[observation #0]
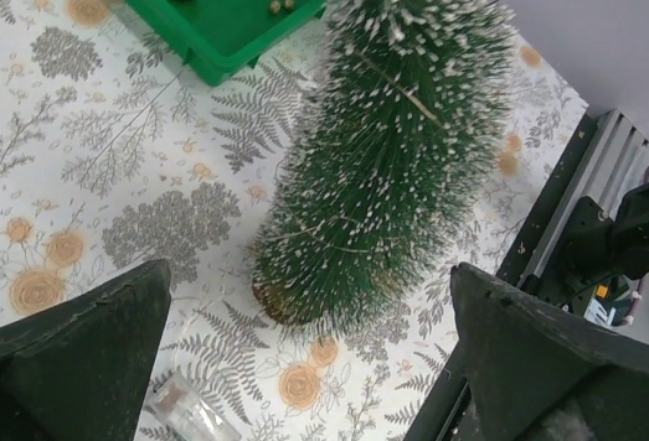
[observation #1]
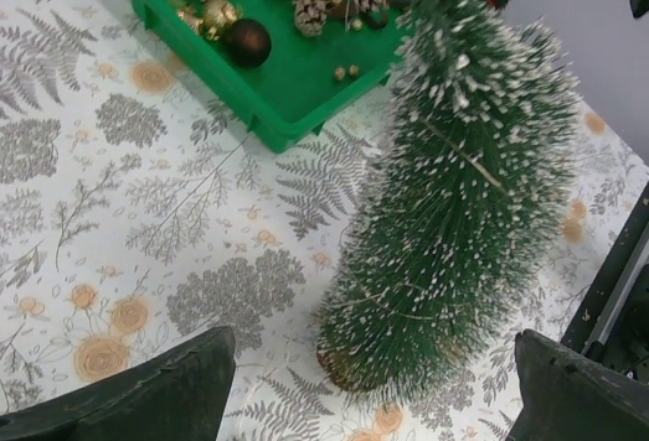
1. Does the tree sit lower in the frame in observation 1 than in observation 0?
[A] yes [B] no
[A]
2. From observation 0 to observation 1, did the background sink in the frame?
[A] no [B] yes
[B]
